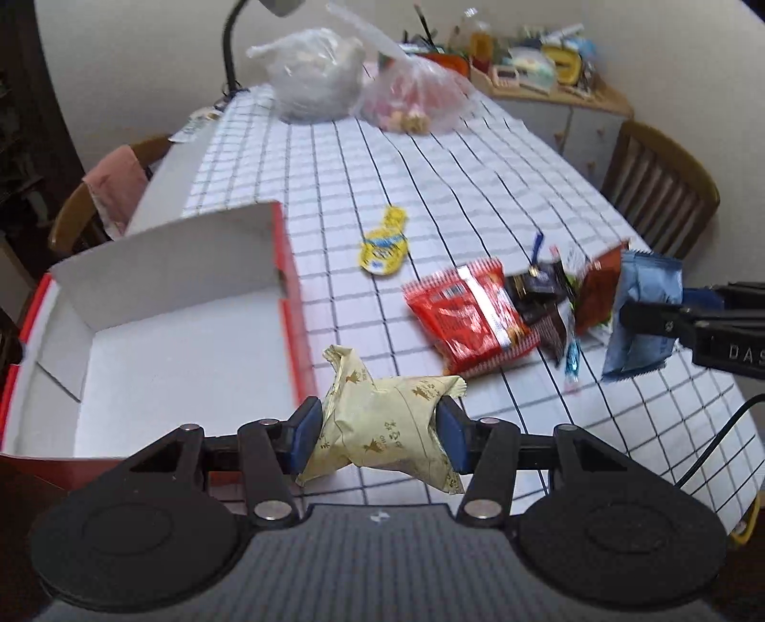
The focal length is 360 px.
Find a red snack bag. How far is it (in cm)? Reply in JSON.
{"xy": [463, 305], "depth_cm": 30.3}
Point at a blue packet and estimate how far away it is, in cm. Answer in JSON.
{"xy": [649, 277], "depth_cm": 14.9}
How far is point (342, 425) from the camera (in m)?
0.129
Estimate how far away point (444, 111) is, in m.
0.579
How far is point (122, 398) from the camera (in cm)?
28.7
